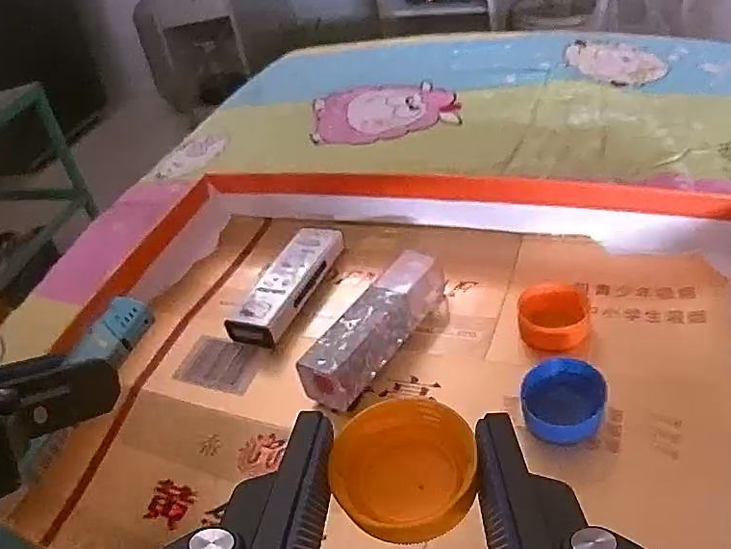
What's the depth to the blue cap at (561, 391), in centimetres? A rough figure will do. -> about 20 cm
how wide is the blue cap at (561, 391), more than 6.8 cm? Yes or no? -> no
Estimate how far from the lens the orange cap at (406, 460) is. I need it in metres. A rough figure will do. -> about 0.12 m
